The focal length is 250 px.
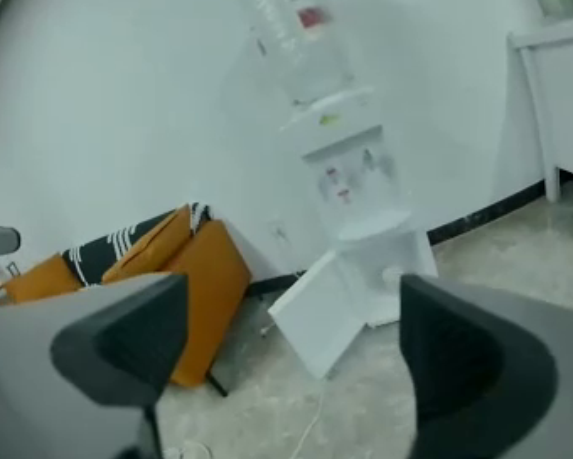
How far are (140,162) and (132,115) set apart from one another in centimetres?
26.4

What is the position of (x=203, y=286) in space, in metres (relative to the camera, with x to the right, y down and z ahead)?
(-0.353, 0.252, 1.105)

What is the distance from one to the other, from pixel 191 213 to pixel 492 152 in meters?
1.45

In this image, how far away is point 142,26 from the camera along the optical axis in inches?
34.88

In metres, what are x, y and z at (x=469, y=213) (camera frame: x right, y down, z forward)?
(0.878, -0.030, 1.102)

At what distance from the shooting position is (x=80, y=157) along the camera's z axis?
1.34 m

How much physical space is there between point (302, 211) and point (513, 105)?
1093 millimetres

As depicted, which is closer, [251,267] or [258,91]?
[258,91]

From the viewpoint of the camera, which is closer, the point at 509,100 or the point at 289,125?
the point at 289,125

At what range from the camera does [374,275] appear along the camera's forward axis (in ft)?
3.46

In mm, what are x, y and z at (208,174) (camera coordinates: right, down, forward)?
(-391, -259, 1218)

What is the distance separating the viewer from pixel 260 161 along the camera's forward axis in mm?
1133

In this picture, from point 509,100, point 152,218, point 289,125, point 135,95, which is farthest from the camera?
point 152,218

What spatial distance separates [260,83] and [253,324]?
3.923 feet

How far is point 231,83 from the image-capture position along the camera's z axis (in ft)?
3.19

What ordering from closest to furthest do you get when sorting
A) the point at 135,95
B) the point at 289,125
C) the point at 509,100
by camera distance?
1. the point at 289,125
2. the point at 509,100
3. the point at 135,95

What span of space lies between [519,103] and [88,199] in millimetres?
2515

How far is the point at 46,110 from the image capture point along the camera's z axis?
1.24 meters

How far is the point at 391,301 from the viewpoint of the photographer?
1.01 meters

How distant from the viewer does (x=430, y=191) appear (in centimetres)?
107.9

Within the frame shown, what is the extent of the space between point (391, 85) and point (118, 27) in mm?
1413

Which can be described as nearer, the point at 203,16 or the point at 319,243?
the point at 203,16

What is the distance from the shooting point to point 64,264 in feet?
5.78
